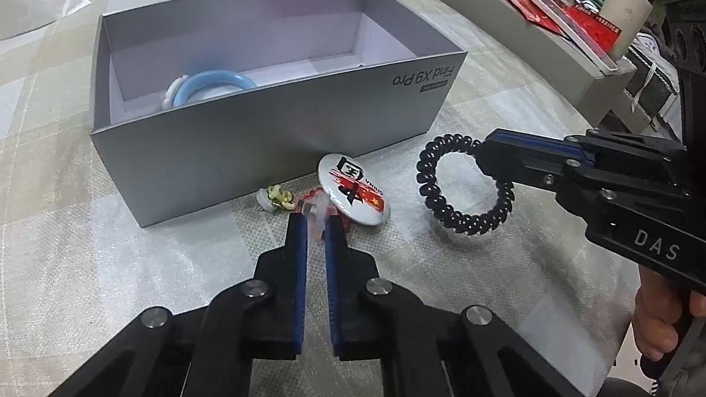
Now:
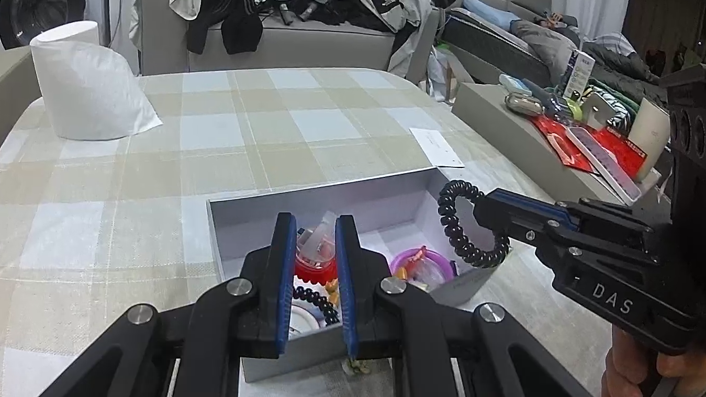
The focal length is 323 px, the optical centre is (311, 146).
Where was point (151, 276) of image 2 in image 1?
[57, 129]
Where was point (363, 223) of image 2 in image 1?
[290, 48]
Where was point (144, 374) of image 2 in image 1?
on the gripper
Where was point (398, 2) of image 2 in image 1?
out of view
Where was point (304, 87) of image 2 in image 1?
out of view
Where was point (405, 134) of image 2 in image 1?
out of view
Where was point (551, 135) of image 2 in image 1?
out of view
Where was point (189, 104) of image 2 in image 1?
out of view
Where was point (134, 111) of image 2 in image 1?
out of view
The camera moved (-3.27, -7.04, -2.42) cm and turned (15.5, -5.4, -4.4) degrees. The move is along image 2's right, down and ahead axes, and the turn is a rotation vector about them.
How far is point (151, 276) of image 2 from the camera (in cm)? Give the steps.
In image 1: (57, 129)
Lens distortion: too large to triangulate
Depth ≈ 19.6 cm
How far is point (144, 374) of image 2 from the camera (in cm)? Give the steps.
In image 1: it moves with the camera, so can't triangulate
Depth ≈ 4.7 cm
